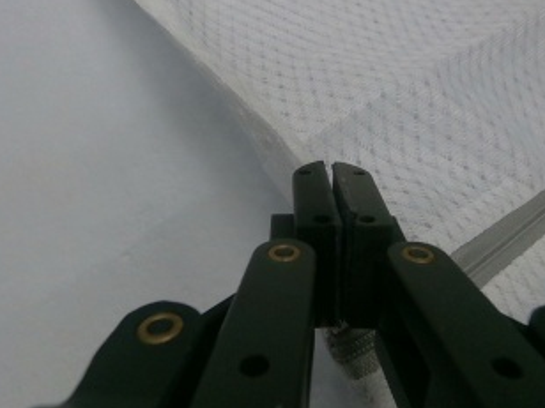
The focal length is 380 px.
more distant of the spot at (338,119) / the spot at (420,264): the spot at (338,119)
depth to the spot at (46,30): 16 centimetres
distance camera to the spot at (448,196): 13 centimetres
range offset the spot at (183,99) behind the spot at (524,228): 3 centimetres
depth at the spot at (11,377): 11 centimetres
point-to-point distance the spot at (11,377)–the spot at (183,99): 10 centimetres
